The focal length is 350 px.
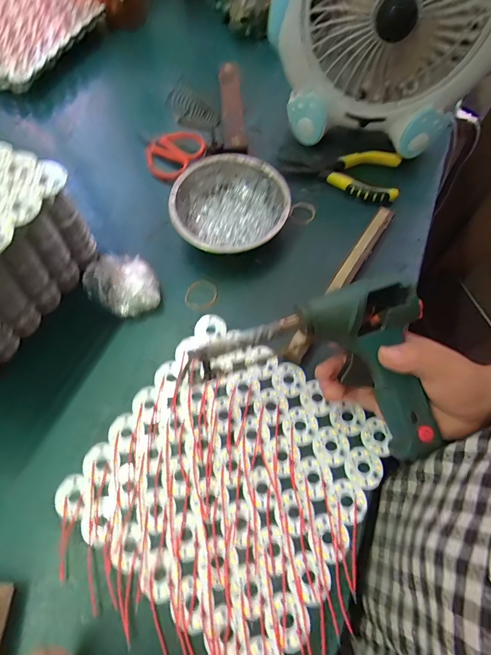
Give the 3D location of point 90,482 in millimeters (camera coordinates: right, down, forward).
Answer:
(-129, 128, 293)

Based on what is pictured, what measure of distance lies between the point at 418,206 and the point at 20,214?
0.426 meters

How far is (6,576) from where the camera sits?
0.266 m

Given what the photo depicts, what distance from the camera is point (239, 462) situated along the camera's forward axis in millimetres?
300

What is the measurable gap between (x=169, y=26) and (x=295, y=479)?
0.713 m

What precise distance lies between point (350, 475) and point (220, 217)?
11.72 inches

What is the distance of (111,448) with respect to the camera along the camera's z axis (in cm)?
30.4

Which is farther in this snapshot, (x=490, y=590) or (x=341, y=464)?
(x=341, y=464)

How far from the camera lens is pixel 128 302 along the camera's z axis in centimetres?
34.6

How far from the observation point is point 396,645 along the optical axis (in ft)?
0.798

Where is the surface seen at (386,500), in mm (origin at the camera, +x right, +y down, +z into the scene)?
(123, 151, 308)

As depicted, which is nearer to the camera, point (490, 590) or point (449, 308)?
point (490, 590)

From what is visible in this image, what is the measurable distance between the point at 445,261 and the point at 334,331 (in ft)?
2.695

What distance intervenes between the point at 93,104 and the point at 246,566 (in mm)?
666

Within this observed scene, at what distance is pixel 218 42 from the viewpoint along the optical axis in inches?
22.58

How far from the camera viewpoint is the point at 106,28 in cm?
59.0

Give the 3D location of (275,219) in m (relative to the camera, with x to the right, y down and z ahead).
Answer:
(0.033, -0.120, 0.389)

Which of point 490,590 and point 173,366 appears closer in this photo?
point 490,590

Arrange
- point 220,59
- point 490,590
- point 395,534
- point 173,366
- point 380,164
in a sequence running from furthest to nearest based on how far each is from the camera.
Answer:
1. point 220,59
2. point 380,164
3. point 173,366
4. point 395,534
5. point 490,590

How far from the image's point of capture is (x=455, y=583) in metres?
0.198

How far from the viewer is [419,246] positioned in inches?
15.90

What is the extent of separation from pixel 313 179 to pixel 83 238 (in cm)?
27.9

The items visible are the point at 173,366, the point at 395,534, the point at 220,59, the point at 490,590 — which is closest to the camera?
the point at 490,590
